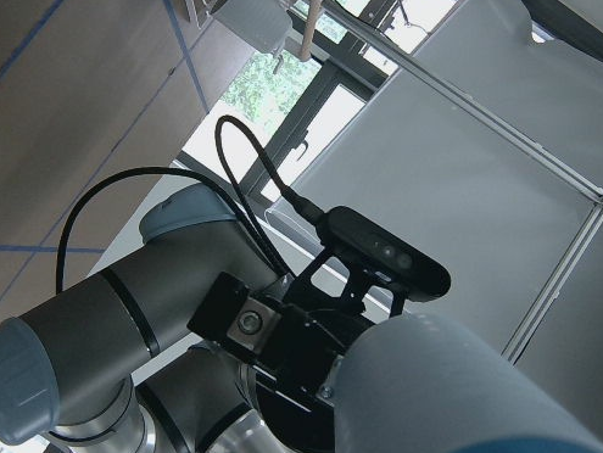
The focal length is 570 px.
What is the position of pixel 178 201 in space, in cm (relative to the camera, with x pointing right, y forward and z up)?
(-10.9, 50.3, 2.2)

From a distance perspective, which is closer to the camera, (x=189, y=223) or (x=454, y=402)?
(x=454, y=402)

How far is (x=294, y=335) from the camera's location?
33.2 cm

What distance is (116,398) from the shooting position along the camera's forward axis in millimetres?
457

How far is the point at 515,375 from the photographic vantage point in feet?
0.531

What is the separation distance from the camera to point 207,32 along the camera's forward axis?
0.966 m

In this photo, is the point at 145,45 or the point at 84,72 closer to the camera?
the point at 84,72

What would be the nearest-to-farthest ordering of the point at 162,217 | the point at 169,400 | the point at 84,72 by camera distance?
the point at 162,217
the point at 169,400
the point at 84,72

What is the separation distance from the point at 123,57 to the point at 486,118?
94.1 centimetres

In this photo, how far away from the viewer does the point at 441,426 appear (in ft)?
0.453

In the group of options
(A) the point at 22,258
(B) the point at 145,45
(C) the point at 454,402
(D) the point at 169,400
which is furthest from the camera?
(A) the point at 22,258

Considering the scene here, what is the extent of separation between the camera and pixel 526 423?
136mm

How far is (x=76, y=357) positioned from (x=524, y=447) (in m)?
0.340

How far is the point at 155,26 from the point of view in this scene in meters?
0.756

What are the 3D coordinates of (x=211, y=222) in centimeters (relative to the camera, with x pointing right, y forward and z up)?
(-7.7, 48.2, 0.4)

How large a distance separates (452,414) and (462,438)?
10 mm

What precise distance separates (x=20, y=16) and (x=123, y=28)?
0.200 meters

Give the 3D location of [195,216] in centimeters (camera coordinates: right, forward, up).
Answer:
(-9.0, 48.4, 0.9)

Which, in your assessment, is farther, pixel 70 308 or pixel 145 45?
pixel 145 45

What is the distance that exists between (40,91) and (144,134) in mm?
406

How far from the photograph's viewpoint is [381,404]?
0.159 meters

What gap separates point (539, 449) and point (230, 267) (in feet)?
1.154

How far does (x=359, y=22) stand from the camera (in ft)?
4.436
